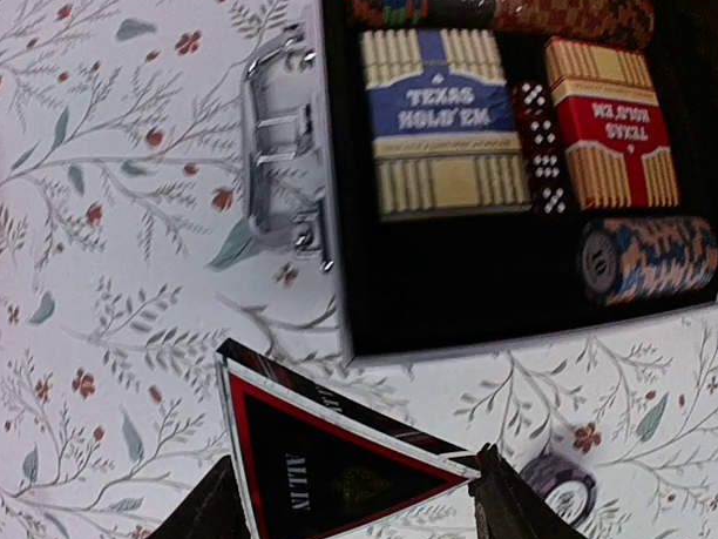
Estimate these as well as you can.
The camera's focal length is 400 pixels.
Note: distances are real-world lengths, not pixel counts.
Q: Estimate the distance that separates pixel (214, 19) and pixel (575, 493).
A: around 0.320 m
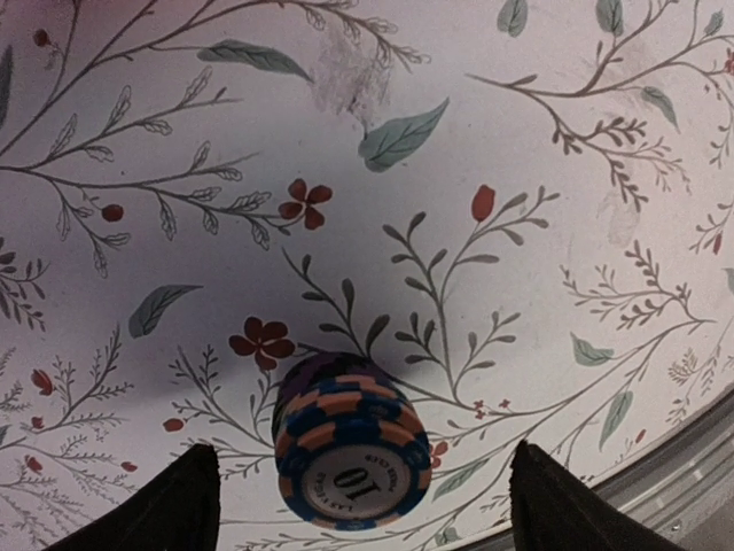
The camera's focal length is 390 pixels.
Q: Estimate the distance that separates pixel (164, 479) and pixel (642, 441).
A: around 0.215 m
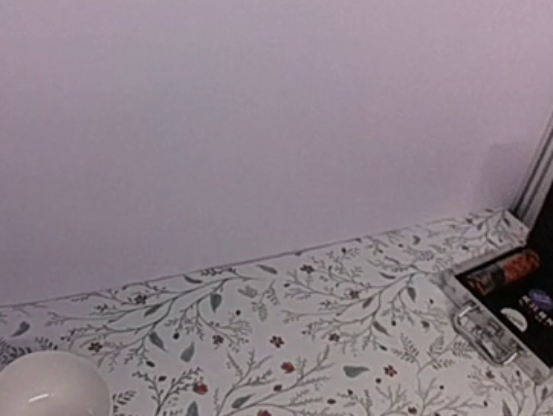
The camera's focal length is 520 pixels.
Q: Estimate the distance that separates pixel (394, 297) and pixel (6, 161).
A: around 0.523 m
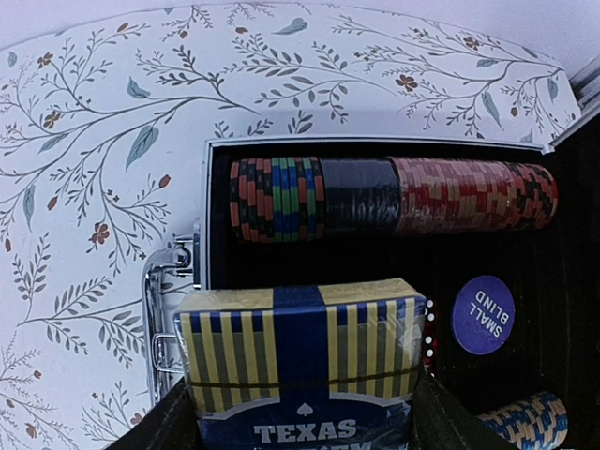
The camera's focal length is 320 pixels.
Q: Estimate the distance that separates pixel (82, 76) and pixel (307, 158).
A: around 0.194 m
